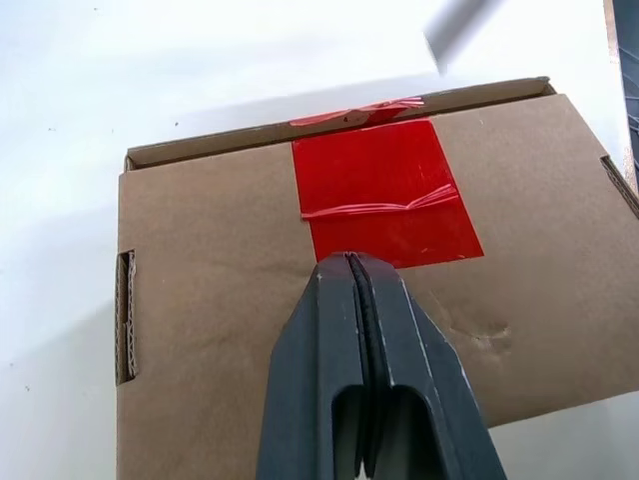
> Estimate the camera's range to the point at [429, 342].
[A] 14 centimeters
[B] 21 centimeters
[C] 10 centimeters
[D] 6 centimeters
D
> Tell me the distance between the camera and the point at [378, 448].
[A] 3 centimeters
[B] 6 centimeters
B
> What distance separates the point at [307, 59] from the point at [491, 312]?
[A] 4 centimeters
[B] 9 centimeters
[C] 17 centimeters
C
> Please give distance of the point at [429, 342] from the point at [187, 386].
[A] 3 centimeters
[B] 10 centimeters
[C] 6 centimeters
C
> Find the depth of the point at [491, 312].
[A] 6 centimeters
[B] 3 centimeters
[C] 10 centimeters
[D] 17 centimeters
C
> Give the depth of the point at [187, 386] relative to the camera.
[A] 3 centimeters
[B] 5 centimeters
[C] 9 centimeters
C
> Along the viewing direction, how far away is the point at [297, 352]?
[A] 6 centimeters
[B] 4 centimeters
A
